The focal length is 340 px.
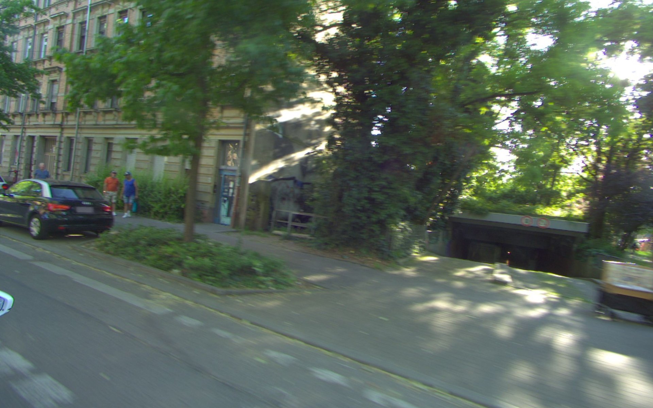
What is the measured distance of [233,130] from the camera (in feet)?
46.3

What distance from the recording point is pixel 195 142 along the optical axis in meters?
6.86

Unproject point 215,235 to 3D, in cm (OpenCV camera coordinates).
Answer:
(-389, 75, 1161)

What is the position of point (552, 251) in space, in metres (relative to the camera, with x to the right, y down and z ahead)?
(18.13, 2.93, 27.08)

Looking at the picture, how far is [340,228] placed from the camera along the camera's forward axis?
11177 mm

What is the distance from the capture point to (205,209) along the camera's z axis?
48.0 ft

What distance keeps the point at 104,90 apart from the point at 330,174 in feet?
26.7

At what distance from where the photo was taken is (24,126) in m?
23.0

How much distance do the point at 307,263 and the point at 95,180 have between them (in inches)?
506

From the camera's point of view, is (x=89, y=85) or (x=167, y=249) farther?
(x=89, y=85)

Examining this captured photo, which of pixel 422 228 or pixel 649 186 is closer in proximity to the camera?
pixel 422 228

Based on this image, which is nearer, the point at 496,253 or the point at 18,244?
the point at 18,244

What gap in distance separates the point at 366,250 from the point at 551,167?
26.5 meters

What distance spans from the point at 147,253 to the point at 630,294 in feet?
31.5

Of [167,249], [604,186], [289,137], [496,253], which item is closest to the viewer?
[167,249]

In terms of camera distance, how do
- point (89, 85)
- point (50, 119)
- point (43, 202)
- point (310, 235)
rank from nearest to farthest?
point (89, 85) < point (43, 202) < point (310, 235) < point (50, 119)

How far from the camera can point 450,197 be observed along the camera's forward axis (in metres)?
17.4

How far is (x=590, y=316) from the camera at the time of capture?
267 inches

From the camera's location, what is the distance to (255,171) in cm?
1386

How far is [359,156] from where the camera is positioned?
10.5 metres

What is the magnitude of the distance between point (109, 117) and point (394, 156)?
16.7m

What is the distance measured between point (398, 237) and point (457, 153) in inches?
313

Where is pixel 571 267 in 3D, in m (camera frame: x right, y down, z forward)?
(14.18, 3.04, 19.53)
